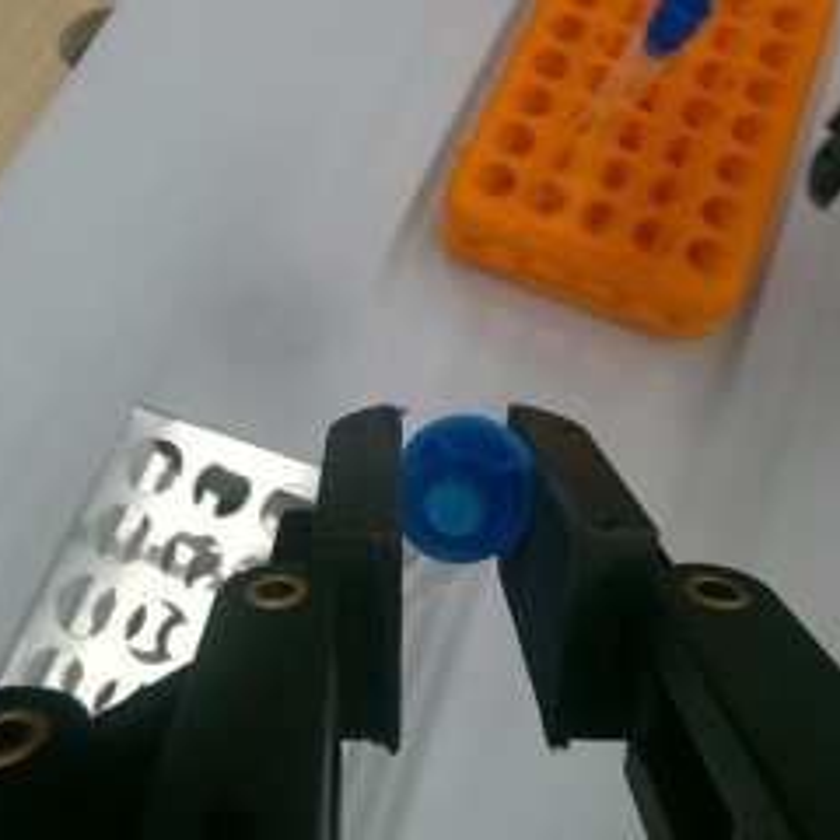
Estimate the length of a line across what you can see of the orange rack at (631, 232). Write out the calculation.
Physical size ≈ 12.3 cm
Edge pixels: (497, 88), (781, 177)
Size in pixels = √((781 − 497)² + (177 − 88)²) = 298 px
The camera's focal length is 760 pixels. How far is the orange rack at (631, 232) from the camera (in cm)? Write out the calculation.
Distance from the camera = focal length × physical size ÷ size in pixels = 760 × 12.3 ÷ 298 = 31.4 cm
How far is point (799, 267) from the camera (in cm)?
34.9
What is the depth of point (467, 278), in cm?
34.9
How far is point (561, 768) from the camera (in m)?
0.279
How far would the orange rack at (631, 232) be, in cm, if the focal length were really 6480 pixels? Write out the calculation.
Distance from the camera = focal length × physical size ÷ size in pixels = 6480 × 12.3 ÷ 298 = 267.5 cm
